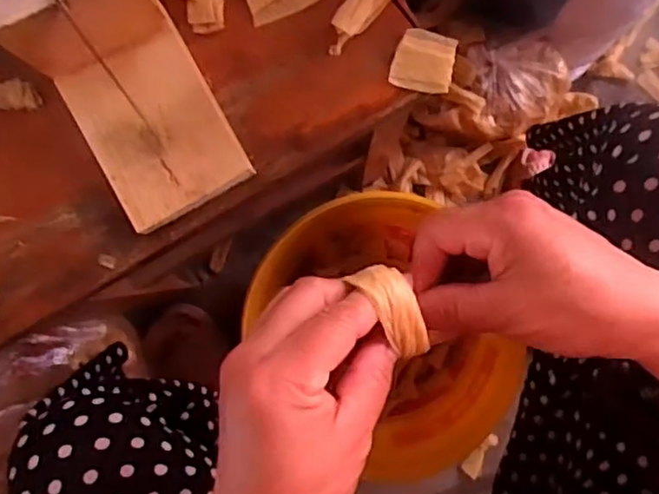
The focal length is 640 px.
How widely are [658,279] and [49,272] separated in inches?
13.28

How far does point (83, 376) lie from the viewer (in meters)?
0.496

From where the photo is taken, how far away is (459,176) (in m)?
0.783

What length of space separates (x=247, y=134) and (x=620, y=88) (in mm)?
613

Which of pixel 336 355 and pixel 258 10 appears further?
pixel 258 10

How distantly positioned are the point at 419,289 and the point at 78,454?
215 mm

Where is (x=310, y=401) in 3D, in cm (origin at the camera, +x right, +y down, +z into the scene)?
(-0.7, 6.2, 25.7)

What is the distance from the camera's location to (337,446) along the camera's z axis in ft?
0.852

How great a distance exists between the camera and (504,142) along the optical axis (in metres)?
0.775

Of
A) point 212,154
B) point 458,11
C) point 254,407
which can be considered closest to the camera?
point 254,407

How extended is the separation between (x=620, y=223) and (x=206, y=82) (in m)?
0.263

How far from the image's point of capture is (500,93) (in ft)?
2.414

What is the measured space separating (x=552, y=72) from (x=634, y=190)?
432 millimetres

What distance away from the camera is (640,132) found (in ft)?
1.199

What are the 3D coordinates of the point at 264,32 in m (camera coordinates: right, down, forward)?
(-0.040, -0.133, 0.397)

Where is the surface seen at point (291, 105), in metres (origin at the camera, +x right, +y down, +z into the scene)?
(-0.023, -0.086, 0.391)

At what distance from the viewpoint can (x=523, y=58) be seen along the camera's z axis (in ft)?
2.414

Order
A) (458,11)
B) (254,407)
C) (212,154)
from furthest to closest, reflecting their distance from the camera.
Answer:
(458,11)
(212,154)
(254,407)

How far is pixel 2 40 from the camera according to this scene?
329 millimetres

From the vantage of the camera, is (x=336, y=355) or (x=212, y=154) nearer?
(x=336, y=355)

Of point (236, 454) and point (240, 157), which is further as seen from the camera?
point (240, 157)

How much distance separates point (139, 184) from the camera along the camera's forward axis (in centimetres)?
38.1

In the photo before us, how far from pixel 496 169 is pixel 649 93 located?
232mm
